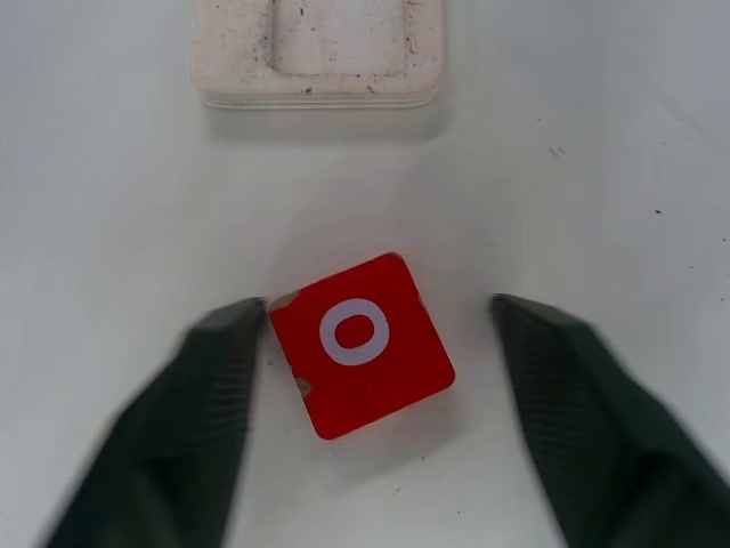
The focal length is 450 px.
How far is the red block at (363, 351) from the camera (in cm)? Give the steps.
True size: about 3.0 cm
Opposite edges: (330, 277), (390, 412)
Size in the image = sqrt((390 - 330)^2 + (412 - 277)^2) = 148 px
Distance from the camera = focal length * true size / size in the image = 450 * 3.0 / 148 = 9.1 cm
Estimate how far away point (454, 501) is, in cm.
9.7
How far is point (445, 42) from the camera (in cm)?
10.6
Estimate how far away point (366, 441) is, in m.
0.102
